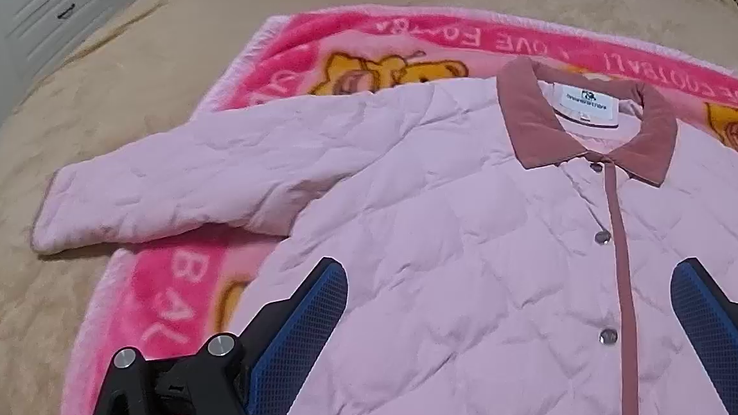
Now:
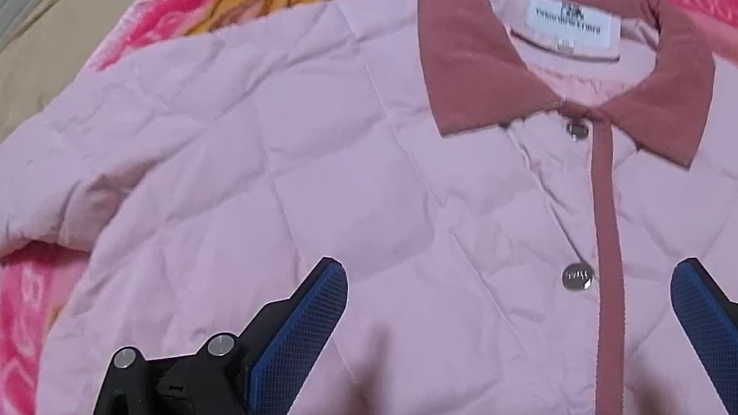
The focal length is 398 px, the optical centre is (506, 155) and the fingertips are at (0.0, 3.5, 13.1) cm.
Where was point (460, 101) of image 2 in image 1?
[531, 150]
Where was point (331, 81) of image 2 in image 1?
[454, 136]
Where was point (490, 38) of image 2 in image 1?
[544, 114]
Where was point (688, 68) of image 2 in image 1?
[660, 130]
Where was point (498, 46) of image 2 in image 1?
[549, 119]
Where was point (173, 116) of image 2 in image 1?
[346, 148]
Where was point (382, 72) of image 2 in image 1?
[483, 132]
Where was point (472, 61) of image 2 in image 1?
[535, 128]
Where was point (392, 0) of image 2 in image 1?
[477, 86]
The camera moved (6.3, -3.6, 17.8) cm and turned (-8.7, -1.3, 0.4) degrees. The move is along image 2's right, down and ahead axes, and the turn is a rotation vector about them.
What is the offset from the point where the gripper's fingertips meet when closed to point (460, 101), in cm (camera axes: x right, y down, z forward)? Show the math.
Same point in image 1: (531, 150)
Lens distortion: small
With the camera's turn undone = (531, 150) rotated by (8.7, 1.3, -0.4) degrees = (540, 89)
Shift in x = 540 - 460 = 80 px
Pixels from centre = 540 - 506 = 34 px
Depth = (focal length × move right - pixels from centre × move ahead) / shift = (398 × 6.3 - 34 × 17.8) / 80 = (2507.4 - 605.2) / 80 = 1902.2 / 80 = 23.8 cm
Right of the camera = (x - centre x) × depth / focal length = (460 - 506) × 23.8 / 398 = -2.8 cm
Down from the camera = (y - centre y) × depth / focal length = (101 - 155) × 23.8 / 398 = -3.2 cm
Offset = (right, down, depth) - fingertips = (-2.8, -3.2, 23.8) - (0.0, 3.5, 13.1) = (-2.8, -6.7, 10.7) cm
Between the fingers? no
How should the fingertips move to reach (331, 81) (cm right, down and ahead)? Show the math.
Same point in image 1: (454, 136)
Lens distortion: too large to triangulate
Depth by eye ≈ 22.5 cm
Right of the camera ≈ -10.8 cm
Down from the camera ≈ -4.5 cm
Offset = (right, down, depth) - fingertips = (-10.8, -4.5, 22.5) - (0.0, 3.5, 13.1) = (-10.8, -8.0, 9.4) cm
Between the fingers? no
